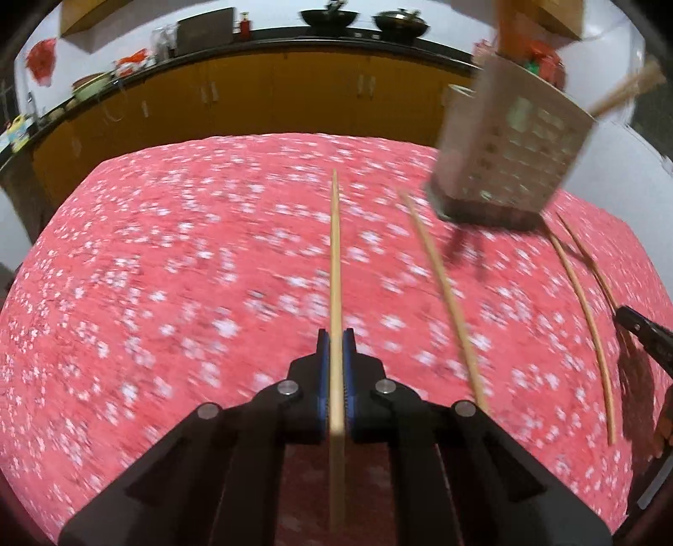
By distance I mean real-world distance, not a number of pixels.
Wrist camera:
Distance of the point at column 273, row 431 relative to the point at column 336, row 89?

Just about 51.1 in.

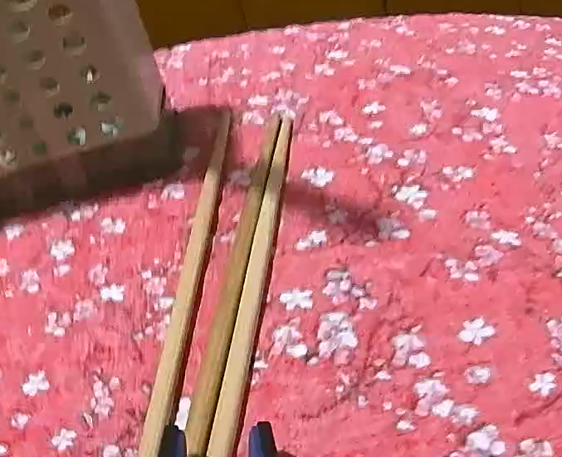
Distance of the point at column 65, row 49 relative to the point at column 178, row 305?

Just about 4.3 in.

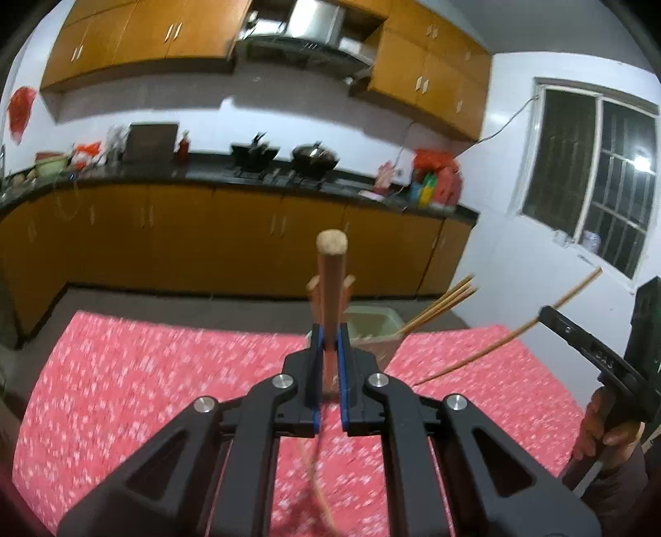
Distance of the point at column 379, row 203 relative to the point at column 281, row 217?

Just about 23.5 in.

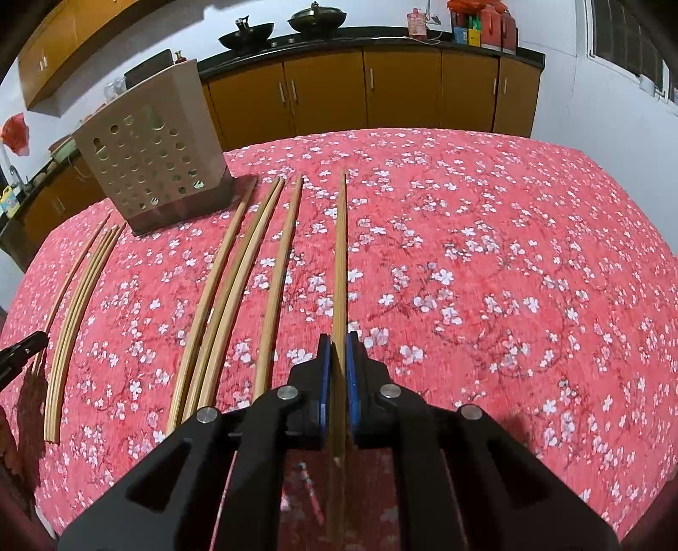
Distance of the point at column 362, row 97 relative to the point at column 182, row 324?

Just about 52.1 in.

